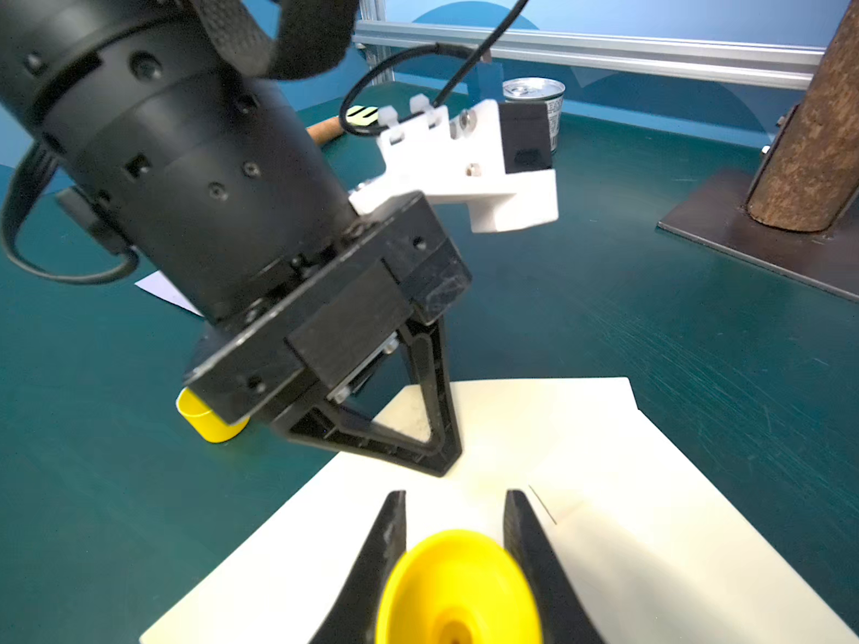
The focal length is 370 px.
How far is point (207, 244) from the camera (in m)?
0.099
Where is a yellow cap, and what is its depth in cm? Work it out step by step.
Location: (456, 606)
Endpoints: (383, 592), (531, 592)
Span in the image = 531 − 383 = 148 px
Physical span ≈ 2.7 cm
Distance from the camera = focal length × physical span ÷ span in the image = 370 × 2.7 ÷ 148 = 6.8 cm
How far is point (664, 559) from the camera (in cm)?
14.9
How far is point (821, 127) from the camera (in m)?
0.256
